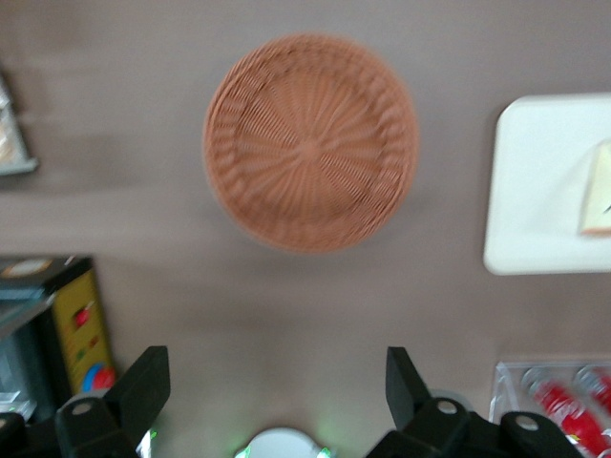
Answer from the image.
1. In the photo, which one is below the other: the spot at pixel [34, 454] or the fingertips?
the spot at pixel [34, 454]
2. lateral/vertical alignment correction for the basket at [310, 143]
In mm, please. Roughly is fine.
right by 18 / up by 120
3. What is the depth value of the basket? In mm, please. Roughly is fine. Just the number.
545
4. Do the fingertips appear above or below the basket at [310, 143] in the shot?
below
